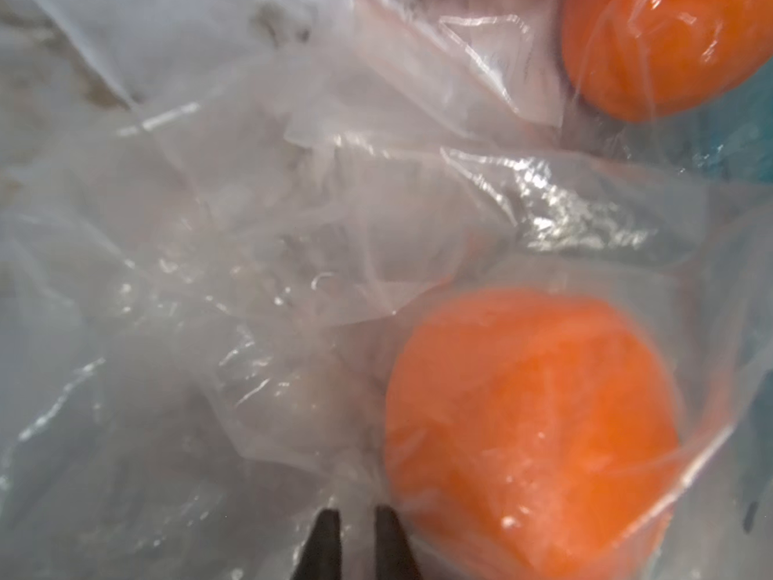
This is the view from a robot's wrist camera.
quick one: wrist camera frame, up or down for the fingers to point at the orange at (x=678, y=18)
up

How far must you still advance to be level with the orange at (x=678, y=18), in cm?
8.3 centimetres

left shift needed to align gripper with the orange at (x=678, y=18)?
nope

